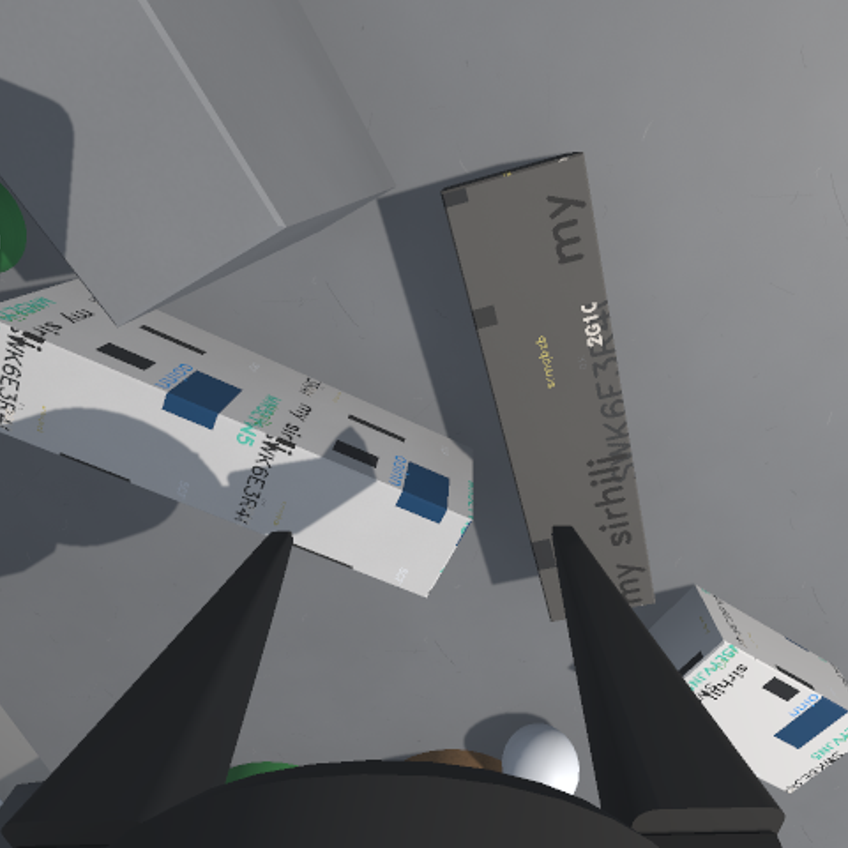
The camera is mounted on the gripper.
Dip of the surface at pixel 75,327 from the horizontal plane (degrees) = 90
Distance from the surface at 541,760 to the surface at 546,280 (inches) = 10.0
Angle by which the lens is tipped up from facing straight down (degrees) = 25
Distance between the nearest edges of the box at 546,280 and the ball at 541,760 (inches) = 3.8
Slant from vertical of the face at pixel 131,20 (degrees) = 90
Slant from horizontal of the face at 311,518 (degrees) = 0
